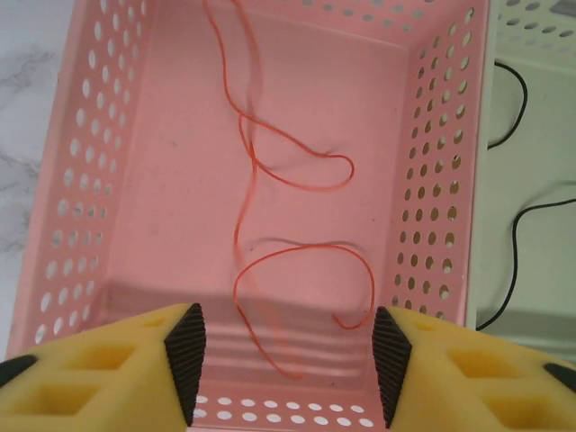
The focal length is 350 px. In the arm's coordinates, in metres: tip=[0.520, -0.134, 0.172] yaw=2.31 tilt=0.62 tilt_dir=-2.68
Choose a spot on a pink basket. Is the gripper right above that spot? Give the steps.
Pink basket: at (374, 81)
Going straight down, the gripper lands at: (250, 275)
Error right in the image ≈ 0.091 m
Error up in the image ≈ 0.144 m
Image right, in the arm's axes = (cos(yaw), sin(yaw)) = (cos(2.31), sin(2.31)) = (-0.674, 0.739)
Image up, in the arm's axes = (-sin(yaw), cos(yaw)) = (-0.739, -0.674)
Move = error right × image right + error up × image up = 0.091 × (-0.674, 0.739) + 0.144 × (-0.739, -0.674) = (-0.168, -0.030) m
Target = tip + move = (0.520, -0.134) + (-0.168, -0.030) = (0.352, -0.164) m
Length of the move = √((-0.168)² + (-0.030)²) = 0.171 m
Lined up (within 0.02 m)? 0.171 ≥ 0.02, so no
